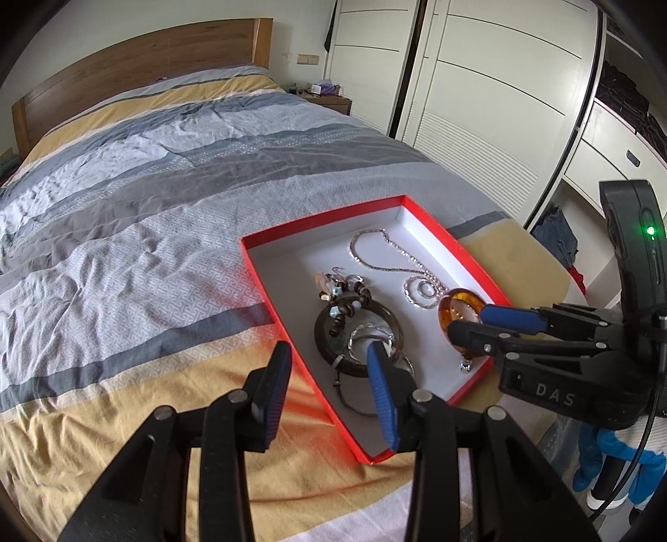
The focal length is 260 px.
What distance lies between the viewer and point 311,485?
12.9 centimetres

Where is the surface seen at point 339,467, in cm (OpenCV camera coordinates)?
(0.6, 12.6, 14.0)

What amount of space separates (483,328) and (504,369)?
2.06 inches

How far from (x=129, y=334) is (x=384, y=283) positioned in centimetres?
25.0

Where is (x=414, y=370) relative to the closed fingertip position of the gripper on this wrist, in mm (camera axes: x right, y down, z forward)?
(72, 41, 68)

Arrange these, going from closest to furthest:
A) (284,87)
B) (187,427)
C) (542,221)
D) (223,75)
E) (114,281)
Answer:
(187,427), (114,281), (542,221), (223,75), (284,87)

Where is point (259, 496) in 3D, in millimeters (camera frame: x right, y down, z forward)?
(-46, 141, 119)

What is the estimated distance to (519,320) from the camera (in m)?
0.152

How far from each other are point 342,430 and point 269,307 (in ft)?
0.334

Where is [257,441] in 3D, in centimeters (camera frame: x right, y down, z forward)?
(-2.2, 4.9, 6.4)

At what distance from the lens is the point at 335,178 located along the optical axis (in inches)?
14.26

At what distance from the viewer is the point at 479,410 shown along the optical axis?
17.0cm

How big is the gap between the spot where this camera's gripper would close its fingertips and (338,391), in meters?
0.068

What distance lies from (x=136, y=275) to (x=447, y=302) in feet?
1.032

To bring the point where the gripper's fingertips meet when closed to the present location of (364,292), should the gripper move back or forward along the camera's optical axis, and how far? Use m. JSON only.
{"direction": "forward", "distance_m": 0.086}

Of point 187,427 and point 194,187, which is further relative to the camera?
point 194,187

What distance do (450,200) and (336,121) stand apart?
0.436m

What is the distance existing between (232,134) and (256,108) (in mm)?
338

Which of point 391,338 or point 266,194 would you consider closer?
point 391,338

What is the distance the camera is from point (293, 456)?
0.141 metres

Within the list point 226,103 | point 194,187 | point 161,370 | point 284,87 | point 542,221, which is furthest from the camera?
point 284,87

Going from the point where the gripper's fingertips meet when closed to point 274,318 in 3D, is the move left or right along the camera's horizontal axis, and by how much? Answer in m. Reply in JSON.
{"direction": "left", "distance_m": 0.041}

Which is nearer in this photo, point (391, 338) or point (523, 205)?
point (391, 338)

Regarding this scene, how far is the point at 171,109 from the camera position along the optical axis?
72.2cm

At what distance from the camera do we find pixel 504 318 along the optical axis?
0.164 m

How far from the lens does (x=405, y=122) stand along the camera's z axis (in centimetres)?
119.6

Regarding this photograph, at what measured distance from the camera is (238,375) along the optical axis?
173 millimetres
